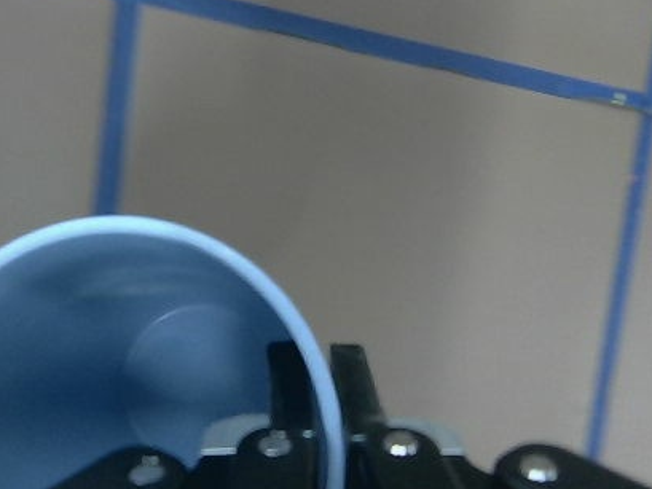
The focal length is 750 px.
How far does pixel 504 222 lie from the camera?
1.137ft

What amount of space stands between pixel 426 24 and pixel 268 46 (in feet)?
0.233

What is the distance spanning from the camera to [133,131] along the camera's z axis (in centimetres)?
28.4

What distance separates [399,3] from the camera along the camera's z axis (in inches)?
12.35

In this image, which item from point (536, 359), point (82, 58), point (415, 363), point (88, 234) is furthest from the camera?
point (536, 359)

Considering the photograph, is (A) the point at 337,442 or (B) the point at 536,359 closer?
(A) the point at 337,442

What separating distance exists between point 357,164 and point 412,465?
0.218 meters

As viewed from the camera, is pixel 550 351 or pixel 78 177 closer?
pixel 78 177

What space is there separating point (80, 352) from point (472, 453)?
0.736ft

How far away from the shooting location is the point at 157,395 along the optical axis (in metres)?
0.222

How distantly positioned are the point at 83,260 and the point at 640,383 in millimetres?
318

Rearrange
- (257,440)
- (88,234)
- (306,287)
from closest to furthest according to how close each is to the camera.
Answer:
1. (257,440)
2. (88,234)
3. (306,287)

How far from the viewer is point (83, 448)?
0.628 feet

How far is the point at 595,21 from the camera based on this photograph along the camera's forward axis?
348mm

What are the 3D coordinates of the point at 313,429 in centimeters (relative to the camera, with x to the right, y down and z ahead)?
(-0.2, 3.1, 12.5)

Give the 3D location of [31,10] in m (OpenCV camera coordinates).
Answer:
(-0.109, -0.087, 0.264)

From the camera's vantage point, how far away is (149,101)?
0.932 ft

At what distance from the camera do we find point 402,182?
326 mm

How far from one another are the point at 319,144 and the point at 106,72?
91mm

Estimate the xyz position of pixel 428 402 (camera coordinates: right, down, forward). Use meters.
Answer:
(0.046, 0.071, 0.346)

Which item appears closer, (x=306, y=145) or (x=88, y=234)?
(x=88, y=234)

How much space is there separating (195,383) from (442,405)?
160mm

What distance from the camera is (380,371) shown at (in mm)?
336
